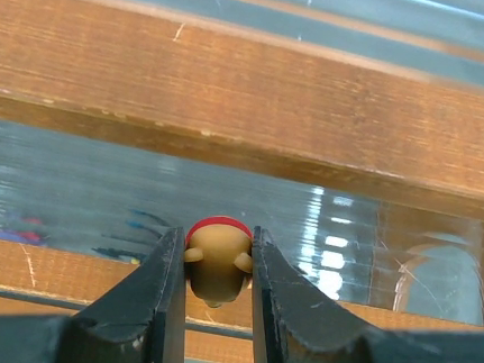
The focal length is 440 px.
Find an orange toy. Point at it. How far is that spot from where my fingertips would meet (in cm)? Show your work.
Where the fingertips would meet: pixel (220, 240), depth ~ 14.9 cm
Orange toy: pixel (218, 261), depth ~ 12.8 cm
Ahead = object depth - fingertip depth = 12.8 - 14.9 = -2.1 cm
Right of the fingertips ~ -0.1 cm
Down from the fingertips ~ 0.3 cm
Distance = sqrt(ahead**2 + right**2 + down**2) = sqrt((-2.1)**2 + (-0.1)**2 + 0.3**2) = 2.1 cm
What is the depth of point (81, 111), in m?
0.064
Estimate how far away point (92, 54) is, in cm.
6.6
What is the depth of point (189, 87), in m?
0.067
